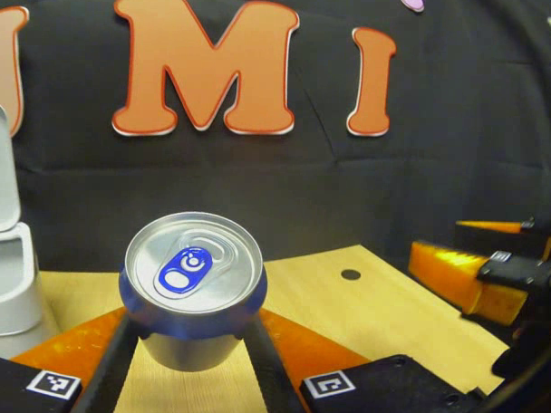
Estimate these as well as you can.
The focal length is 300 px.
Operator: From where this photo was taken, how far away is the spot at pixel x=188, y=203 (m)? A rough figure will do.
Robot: 0.57 metres
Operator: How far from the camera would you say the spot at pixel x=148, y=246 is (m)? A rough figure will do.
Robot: 0.10 metres
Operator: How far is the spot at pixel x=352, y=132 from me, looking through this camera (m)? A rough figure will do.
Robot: 0.61 metres
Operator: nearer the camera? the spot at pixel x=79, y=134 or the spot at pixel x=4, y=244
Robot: the spot at pixel x=4, y=244
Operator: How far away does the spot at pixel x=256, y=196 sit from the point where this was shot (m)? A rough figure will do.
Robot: 0.62 metres
